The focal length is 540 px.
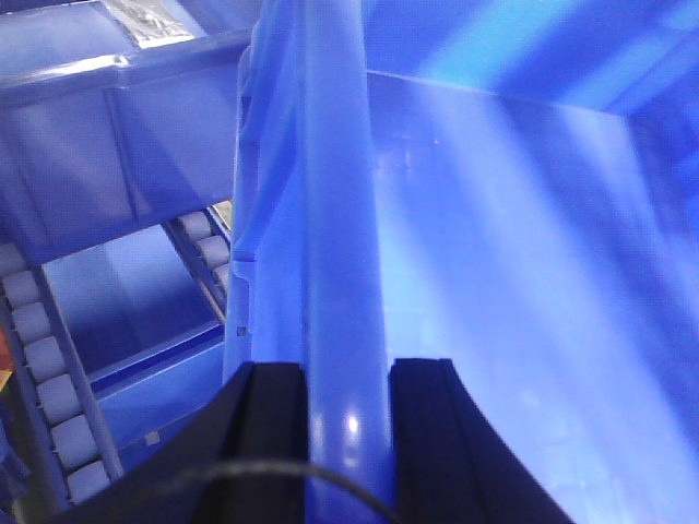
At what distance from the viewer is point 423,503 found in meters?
0.071

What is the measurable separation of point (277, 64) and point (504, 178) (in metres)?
0.179

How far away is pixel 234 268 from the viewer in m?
0.259

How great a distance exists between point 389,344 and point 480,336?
0.050m

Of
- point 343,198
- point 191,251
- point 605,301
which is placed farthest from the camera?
point 191,251

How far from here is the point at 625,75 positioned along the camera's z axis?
355 millimetres

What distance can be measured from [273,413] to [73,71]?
342 mm

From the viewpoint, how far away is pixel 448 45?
1.056 ft

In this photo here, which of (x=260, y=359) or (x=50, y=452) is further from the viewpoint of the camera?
(x=50, y=452)

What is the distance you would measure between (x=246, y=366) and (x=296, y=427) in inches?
0.75

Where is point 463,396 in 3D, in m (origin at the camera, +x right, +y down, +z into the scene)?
(0.022, 0.027, 0.093)

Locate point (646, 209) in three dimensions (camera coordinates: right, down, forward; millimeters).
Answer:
(216, -20, 379)

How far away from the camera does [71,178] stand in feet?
1.367

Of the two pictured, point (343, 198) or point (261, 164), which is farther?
point (261, 164)

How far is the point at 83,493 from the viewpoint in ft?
1.150

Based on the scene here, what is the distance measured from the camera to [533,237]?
1.055 ft

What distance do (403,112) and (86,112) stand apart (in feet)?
0.721

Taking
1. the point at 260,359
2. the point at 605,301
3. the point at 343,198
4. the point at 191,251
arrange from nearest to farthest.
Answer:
1. the point at 343,198
2. the point at 260,359
3. the point at 605,301
4. the point at 191,251

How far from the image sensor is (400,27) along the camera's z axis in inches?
12.18

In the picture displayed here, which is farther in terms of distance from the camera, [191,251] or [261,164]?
[191,251]

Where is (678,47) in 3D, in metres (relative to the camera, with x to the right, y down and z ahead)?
(0.216, -0.121, 0.342)

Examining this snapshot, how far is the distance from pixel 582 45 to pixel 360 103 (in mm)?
268

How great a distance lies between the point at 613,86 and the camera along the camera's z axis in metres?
0.363
